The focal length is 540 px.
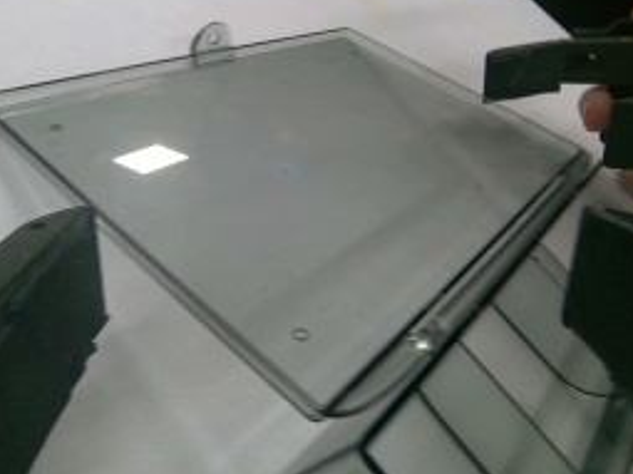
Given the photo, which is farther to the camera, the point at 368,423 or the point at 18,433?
the point at 368,423

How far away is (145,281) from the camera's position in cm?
13.7

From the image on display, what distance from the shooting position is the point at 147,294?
135 millimetres

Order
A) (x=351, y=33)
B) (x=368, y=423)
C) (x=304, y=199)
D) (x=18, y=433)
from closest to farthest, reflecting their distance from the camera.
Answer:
(x=18, y=433)
(x=368, y=423)
(x=304, y=199)
(x=351, y=33)

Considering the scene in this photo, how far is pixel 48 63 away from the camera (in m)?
0.160

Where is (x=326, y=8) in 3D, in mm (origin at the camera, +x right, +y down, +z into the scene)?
(5, -118, 276)

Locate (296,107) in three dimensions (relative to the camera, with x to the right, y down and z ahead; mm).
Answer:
(-8, -52, 213)

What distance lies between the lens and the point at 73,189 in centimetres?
13.8

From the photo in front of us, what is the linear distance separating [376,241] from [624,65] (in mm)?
158

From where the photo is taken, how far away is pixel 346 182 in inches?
7.90

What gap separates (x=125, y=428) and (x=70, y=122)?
0.089 metres

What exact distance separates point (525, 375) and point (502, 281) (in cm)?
6.5

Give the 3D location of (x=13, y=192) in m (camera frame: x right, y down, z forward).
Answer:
(-0.077, -0.011, 0.131)

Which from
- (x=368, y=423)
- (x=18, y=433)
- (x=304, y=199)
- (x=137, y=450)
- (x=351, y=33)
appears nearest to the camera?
(x=18, y=433)

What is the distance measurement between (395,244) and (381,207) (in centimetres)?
1.6

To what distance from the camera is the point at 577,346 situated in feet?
0.698

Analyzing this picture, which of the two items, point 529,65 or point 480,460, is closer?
point 480,460

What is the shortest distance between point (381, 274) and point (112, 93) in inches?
4.16

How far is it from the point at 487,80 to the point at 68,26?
0.183m

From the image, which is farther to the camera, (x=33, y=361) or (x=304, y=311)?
(x=304, y=311)

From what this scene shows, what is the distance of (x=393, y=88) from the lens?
26.2 centimetres

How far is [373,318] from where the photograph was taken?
16.8 cm

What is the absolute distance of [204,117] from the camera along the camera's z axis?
183mm
